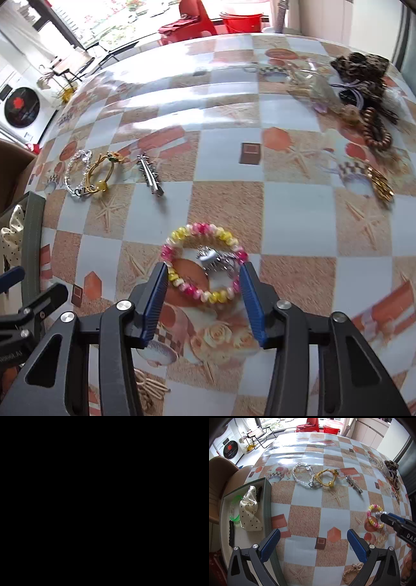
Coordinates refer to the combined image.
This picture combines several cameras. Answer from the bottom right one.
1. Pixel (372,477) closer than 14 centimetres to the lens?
no
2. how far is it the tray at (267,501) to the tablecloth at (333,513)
14.6 centimetres
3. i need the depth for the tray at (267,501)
15.3 centimetres
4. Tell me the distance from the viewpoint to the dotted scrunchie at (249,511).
11.5 centimetres
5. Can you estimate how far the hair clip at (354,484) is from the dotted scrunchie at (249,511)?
24.8 centimetres
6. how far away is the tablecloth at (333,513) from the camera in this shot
16.7 centimetres
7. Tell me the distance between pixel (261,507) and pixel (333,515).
16.9 centimetres
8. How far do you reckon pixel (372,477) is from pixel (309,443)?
27.1 centimetres
